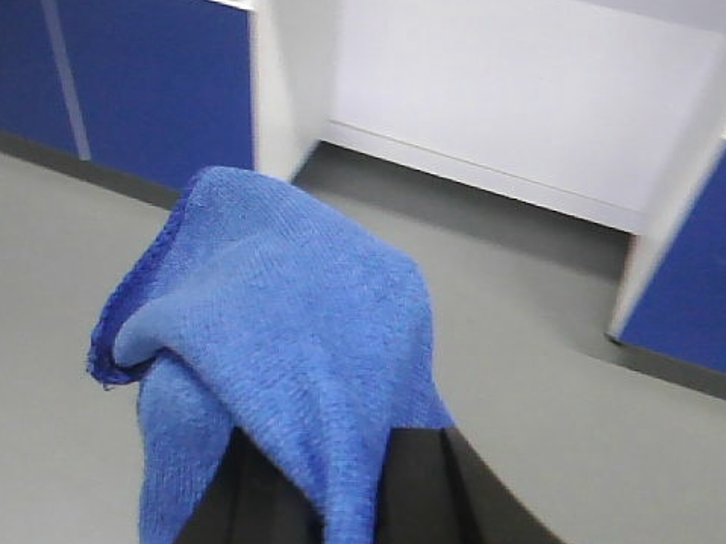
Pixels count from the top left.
(1) From the camera's viewpoint, is the point at (29, 402) closer in than the point at (284, 400)?
Solution: no
(2) Could you work out the distance between the point at (396, 26) and the point at (284, 400)? (Unit: feet)
Solution: ~4.8 ft
(3) Estimate the distance between the camera and the point at (569, 508). (Unit: feet)
Solution: ~3.8 ft
(4) How long would a straight line from the point at (569, 508) to the point at (29, 402) be? (Unit: feet)
Solution: ~2.9 ft
(5) How far does the camera sit from the point at (634, 500)? (Unit: feet)
Solution: ~3.9 ft
(6) How far is the point at (172, 125) from where the picture was taken? (Unit: feet)
Solution: ~4.5 ft
(7) I'm wondering how far the point at (634, 500) is from the point at (647, 285). (Unit: feet)
Solution: ~1.1 ft
(8) Give the depth of the point at (647, 285) relative to the camera. (Unit: feet)
Solution: ~4.0 ft
